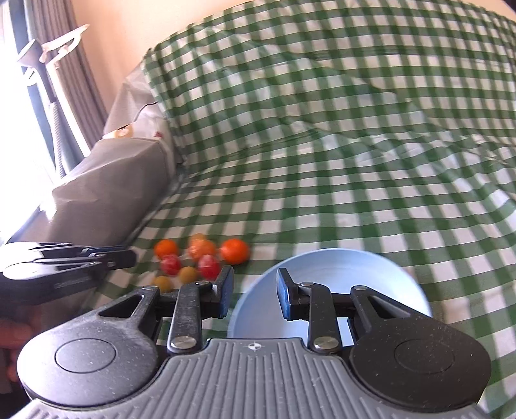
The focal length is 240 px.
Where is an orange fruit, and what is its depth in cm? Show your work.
Location: (233, 249)
Endpoints: (219, 251), (249, 251)
Size in the image = 249 - 219 = 30 px
Real size: about 4.1 cm
Distance from the camera = focal length * real size / size in the image = 240 * 4.1 / 30 = 32.8 cm
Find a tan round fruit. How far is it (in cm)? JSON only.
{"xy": [187, 275], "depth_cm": 31.4}
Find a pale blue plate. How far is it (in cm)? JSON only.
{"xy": [257, 317], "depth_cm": 24.5}
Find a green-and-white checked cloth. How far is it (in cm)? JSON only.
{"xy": [352, 124], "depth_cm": 49.8}
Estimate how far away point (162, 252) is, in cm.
35.5
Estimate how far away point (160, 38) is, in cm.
64.7
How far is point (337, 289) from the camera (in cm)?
25.5
